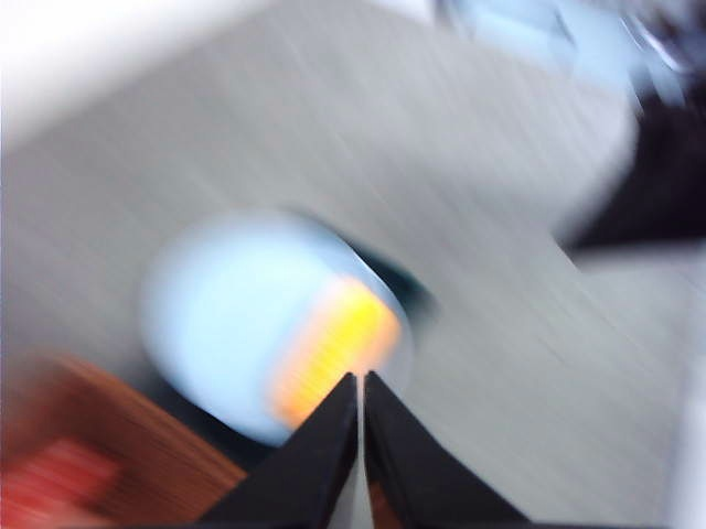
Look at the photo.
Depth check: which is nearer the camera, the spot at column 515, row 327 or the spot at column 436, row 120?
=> The spot at column 515, row 327.
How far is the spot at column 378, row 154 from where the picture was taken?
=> 0.654 m.
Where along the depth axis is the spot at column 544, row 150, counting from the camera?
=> 0.697 m.
